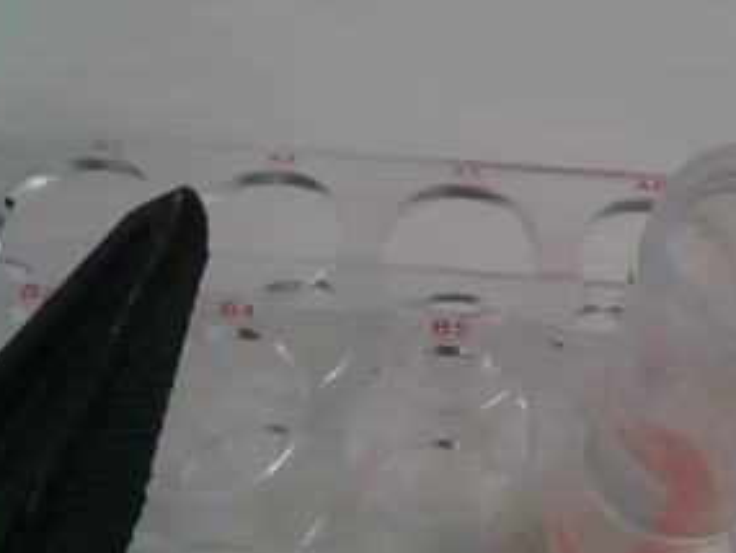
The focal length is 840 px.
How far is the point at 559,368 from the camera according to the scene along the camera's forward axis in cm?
14.4

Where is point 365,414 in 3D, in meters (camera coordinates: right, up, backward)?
(0.000, -0.023, -0.141)

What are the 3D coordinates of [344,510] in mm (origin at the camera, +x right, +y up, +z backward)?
(-4, -40, -146)

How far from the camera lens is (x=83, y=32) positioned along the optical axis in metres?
0.303

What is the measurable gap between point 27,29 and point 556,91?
188 mm

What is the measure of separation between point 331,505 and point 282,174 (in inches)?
2.53

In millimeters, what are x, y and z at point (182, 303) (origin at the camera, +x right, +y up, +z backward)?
(-24, -3, -112)

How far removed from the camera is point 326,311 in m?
0.153

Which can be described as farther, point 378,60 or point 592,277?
point 378,60

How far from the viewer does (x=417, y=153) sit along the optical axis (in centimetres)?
25.9

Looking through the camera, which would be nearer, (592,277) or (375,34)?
(592,277)

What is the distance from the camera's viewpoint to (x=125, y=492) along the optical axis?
3.68 inches

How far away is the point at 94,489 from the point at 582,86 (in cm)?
22.7

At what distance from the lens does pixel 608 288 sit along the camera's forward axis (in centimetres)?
14.8

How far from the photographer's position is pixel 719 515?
12.6 centimetres

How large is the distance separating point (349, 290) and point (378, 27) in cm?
16.6

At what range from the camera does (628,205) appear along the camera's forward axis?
159mm

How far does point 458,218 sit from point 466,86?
123mm

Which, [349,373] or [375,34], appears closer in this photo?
[349,373]

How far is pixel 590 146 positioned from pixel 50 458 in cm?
21.1

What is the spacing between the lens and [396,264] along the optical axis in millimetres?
158
